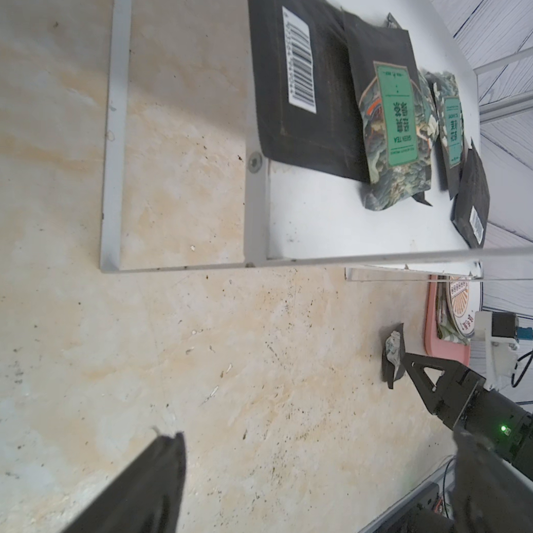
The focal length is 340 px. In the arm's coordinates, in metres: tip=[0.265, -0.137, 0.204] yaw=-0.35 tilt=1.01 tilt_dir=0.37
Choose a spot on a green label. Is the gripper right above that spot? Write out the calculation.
Green label: at (391, 75)
Going straight down, the gripper lands at: (73, 362)
Error right in the image ≈ 0.085 m
Error up in the image ≈ 0.147 m
Image right, in the arm's axes = (cos(yaw), sin(yaw)) = (cos(-0.35), sin(-0.35)) = (0.939, -0.343)
Image up, in the arm's axes = (-sin(yaw), cos(yaw)) = (0.343, 0.939)
Move = error right × image right + error up × image up = 0.085 × (0.939, -0.343) + 0.147 × (0.343, 0.939) = (0.130, 0.109) m
New position = tip + move = (0.265, -0.137) + (0.130, 0.109) = (0.395, -0.028) m
Length of the move = √(0.130² + 0.109²) = 0.170 m
Lined up (within 0.02 m)? 0.170 ≥ 0.02, so no
